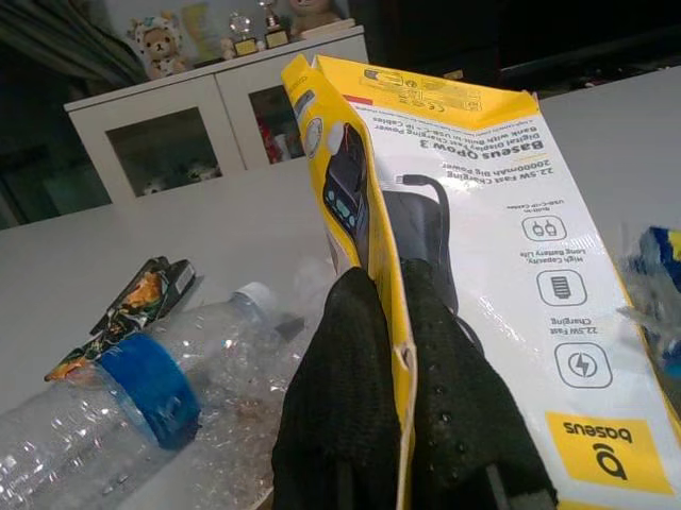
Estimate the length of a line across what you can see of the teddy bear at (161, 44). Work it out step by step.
True size: about 12.3 cm
Opposite edges: (139, 50), (181, 40)
Size in pixels = sqrt((181 - 139)^2 + (50 - 40)^2) = 43 px
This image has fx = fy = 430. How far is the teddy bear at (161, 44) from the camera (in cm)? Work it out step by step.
Distance from the camera = focal length * true size / size in pixels = 430 * 12.3 / 43 = 123.0 cm
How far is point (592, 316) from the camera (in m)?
0.119
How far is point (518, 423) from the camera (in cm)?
6.2
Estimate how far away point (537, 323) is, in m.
0.116
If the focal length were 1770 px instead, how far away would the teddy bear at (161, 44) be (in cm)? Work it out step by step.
Distance from the camera = focal length * true size / size in pixels = 1770 * 12.3 / 43 = 506.3 cm
